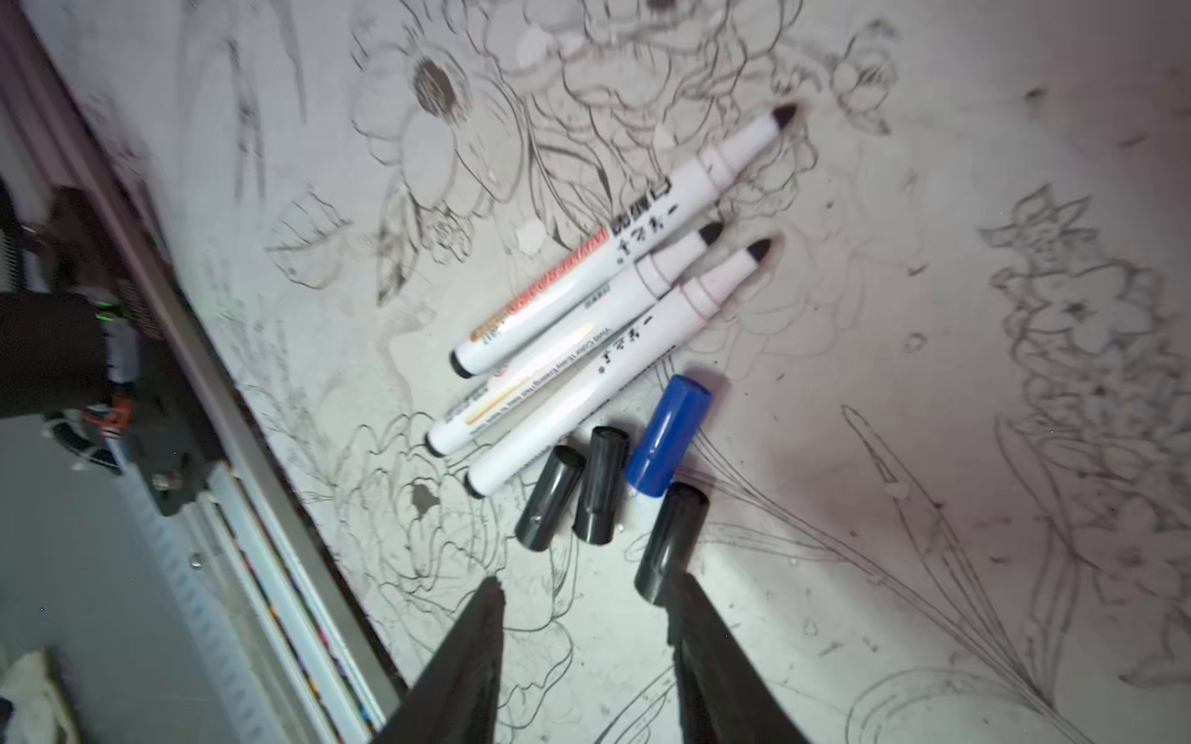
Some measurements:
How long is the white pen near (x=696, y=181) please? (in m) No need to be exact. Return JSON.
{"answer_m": 0.12}
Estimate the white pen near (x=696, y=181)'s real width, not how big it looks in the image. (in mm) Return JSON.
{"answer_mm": 13}
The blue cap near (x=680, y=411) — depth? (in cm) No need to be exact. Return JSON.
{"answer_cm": 12}
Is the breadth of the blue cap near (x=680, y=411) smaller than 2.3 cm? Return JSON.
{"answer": true}
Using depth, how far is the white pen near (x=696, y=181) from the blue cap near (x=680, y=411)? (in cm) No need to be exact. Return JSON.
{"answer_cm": 6}
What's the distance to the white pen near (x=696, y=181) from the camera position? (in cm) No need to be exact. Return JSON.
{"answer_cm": 11}
